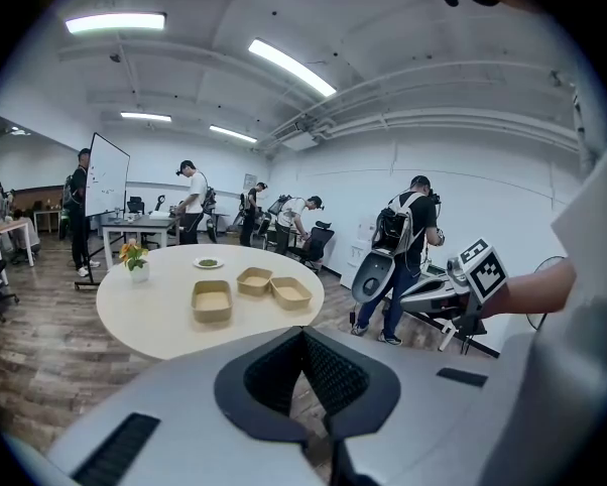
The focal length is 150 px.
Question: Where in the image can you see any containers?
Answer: (212, 300)

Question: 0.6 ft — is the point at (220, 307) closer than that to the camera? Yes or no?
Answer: No

